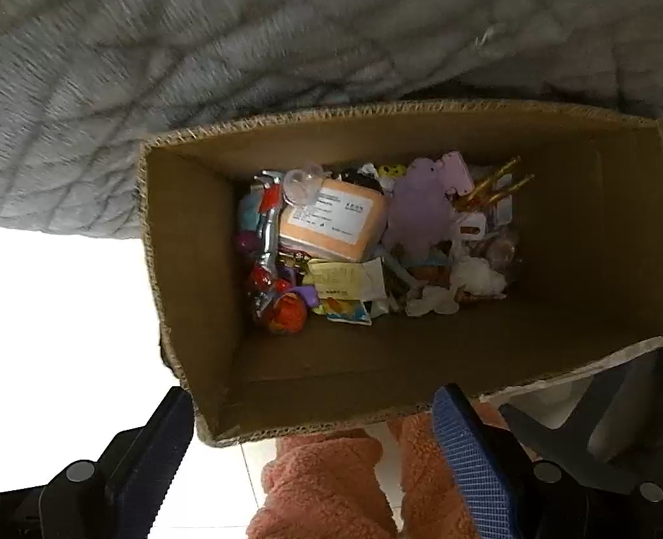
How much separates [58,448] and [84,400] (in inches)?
5.67

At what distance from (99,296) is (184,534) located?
458 mm

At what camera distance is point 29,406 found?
550mm

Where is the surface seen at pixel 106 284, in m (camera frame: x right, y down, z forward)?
(-0.347, 0.019, 0.549)

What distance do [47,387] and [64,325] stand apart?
0.131 m

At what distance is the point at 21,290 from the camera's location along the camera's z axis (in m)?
0.533

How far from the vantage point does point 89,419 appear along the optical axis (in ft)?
1.857

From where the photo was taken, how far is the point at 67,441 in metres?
0.566

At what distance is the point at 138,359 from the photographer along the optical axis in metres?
0.563

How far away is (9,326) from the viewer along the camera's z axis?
535mm

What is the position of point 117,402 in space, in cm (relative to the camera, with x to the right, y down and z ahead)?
(-35.3, 21.6, 56.6)

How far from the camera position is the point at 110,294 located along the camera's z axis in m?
0.551

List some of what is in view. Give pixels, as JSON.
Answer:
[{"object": "cardboard box", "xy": [599, 234]}, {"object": "grey quilted cover", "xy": [117, 33]}]

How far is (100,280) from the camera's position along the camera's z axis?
1.795 ft
